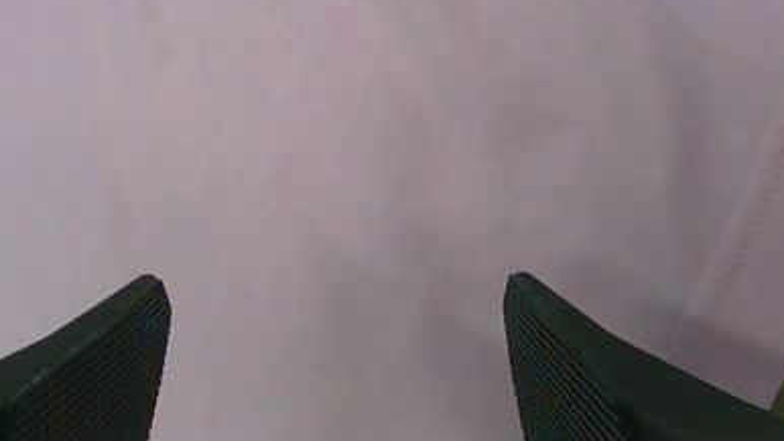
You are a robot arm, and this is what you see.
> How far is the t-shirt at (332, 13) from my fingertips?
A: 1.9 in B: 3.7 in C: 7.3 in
B: 3.7 in
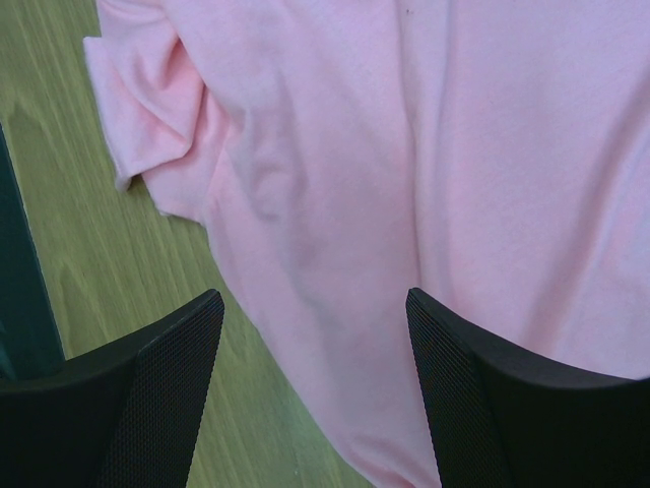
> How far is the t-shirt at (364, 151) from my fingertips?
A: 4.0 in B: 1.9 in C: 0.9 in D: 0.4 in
A: 4.0 in
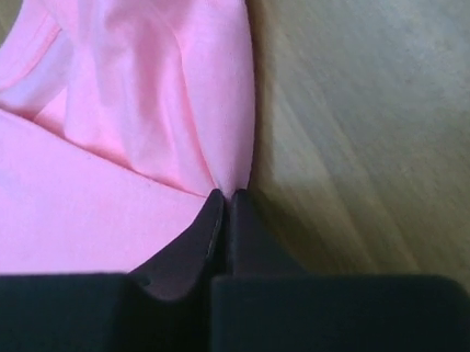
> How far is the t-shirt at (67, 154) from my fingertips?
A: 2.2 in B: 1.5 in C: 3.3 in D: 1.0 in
C: 3.3 in
